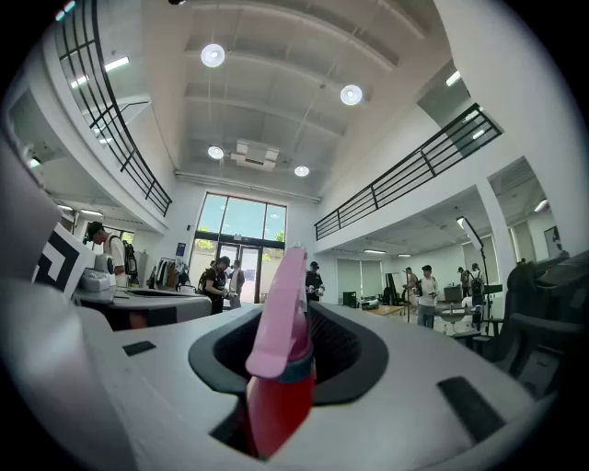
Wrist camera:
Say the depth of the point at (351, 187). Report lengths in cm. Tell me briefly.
From the viewpoint of this photo, the point at (351, 187) is 384.9cm away.
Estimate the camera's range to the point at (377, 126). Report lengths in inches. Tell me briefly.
The z-distance from the camera to the point at (377, 126) is 108.3in.
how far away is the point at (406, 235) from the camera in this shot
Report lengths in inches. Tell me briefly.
In camera coordinates, the point at (406, 235) has a depth of 127.9in.
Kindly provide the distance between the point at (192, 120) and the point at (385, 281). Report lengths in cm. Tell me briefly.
Measured in 3D, the distance from the point at (192, 120) to the point at (385, 281) is 1036.6cm.
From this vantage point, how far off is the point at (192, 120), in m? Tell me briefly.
The distance from the camera to the point at (192, 120) is 3.125m.
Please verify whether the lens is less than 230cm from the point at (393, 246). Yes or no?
no
